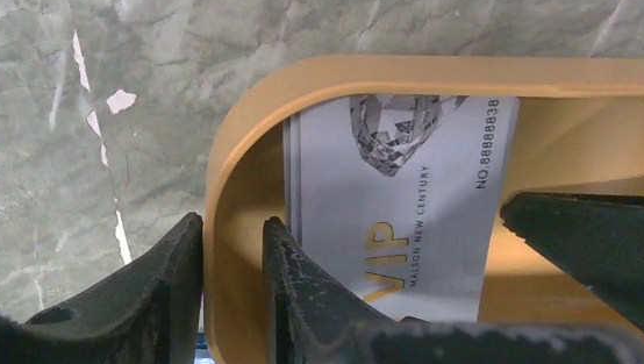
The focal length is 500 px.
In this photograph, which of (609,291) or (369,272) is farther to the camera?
(609,291)

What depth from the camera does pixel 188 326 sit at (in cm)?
11.2

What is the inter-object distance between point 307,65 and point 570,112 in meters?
0.093

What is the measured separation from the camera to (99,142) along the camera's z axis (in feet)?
0.483

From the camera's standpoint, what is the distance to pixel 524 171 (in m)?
0.177

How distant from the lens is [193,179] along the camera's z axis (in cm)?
15.9

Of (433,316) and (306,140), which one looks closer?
(306,140)

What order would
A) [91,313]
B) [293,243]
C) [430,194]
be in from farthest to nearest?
[430,194] > [293,243] > [91,313]

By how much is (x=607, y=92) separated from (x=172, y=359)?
11.1 cm

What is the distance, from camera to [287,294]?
89mm

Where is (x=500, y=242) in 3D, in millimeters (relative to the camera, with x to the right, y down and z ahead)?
(62, 21, 188)

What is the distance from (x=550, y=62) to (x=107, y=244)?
14.5 centimetres

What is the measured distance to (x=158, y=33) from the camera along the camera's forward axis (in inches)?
5.42

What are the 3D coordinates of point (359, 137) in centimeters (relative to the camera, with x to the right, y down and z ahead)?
(0.9, -1.1, 12.6)

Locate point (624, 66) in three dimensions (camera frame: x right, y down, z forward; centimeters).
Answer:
(7.9, -3.1, 14.3)

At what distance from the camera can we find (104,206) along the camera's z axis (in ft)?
0.513

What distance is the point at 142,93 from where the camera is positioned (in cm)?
14.4

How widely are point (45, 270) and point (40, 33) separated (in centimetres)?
8.0

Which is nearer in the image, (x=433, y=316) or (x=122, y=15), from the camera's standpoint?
(x=122, y=15)

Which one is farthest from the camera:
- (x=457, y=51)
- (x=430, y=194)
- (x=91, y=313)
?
(x=457, y=51)

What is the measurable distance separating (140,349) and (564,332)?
0.167ft

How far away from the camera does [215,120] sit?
152 millimetres

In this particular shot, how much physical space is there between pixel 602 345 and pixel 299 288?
0.060 metres
